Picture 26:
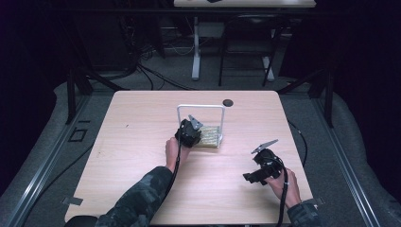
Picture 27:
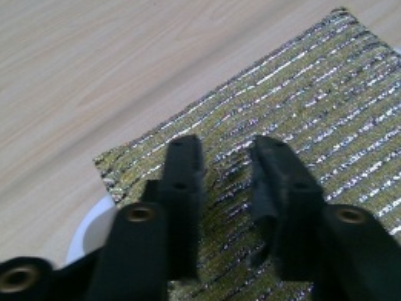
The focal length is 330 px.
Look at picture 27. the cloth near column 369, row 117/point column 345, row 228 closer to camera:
Point column 345, row 228
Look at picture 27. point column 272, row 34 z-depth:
19.4 cm
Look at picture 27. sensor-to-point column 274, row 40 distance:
19.1 cm
